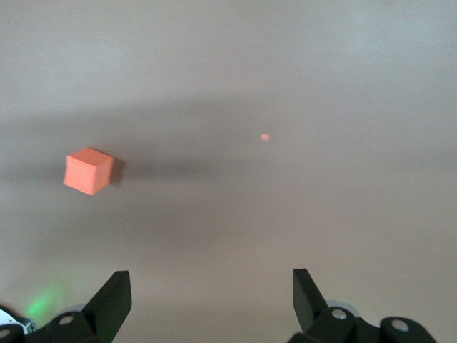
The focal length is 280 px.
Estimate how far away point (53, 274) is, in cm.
71.0
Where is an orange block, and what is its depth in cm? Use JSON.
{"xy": [89, 171], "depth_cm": 50.7}
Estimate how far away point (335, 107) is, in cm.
45.0
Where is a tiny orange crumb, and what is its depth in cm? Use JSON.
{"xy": [264, 136], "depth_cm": 48.8}
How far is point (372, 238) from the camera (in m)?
0.518
